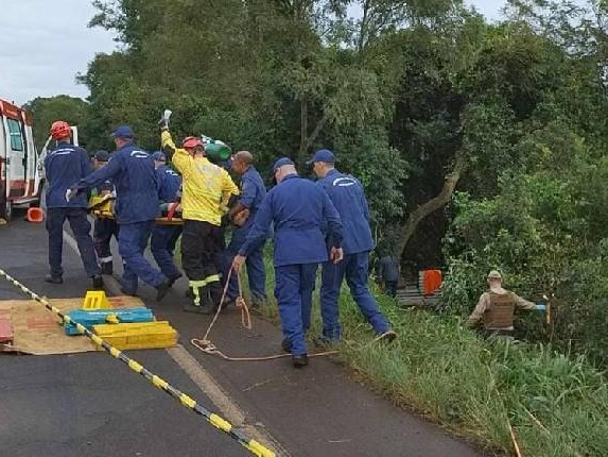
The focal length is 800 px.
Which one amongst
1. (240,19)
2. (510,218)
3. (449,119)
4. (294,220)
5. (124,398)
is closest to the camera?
(124,398)

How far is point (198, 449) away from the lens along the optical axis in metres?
4.50

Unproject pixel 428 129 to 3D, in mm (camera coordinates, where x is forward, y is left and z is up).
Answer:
(21801, -3377, 2702)

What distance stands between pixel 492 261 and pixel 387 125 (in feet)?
29.3

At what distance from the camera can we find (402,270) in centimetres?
2498

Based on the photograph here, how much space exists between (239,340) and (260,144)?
41.0 feet

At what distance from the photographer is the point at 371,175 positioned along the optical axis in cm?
1867

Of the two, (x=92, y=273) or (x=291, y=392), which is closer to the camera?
(x=291, y=392)

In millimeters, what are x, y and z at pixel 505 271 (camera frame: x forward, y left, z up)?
(12882, -3229, -689)

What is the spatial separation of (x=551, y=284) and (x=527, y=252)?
31.0 inches

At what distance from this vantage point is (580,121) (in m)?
21.5

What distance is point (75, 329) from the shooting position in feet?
22.3

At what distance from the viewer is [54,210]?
9.10 metres

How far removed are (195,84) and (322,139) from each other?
13.0 ft

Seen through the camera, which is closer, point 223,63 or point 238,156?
point 238,156

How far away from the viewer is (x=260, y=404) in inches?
210

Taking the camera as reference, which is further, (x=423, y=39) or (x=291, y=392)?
(x=423, y=39)

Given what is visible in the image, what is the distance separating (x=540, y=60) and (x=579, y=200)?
28.7ft

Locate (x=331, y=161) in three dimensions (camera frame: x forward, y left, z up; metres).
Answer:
(6.92, -0.24, 0.59)

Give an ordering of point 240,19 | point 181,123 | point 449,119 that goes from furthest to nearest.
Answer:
point 181,123 → point 449,119 → point 240,19

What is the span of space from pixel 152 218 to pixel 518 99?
50.4 feet

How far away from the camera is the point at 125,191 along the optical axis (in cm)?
856

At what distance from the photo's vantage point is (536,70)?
69.0 feet
